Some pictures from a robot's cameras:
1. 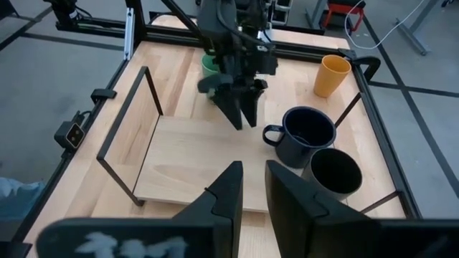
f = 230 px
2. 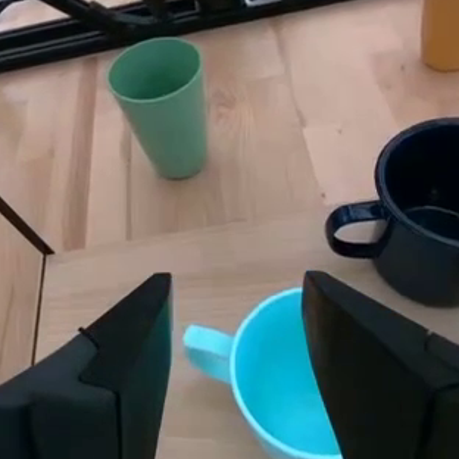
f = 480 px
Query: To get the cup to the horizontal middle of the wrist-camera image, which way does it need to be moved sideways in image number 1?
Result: Left.
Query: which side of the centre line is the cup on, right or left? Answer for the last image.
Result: Left.
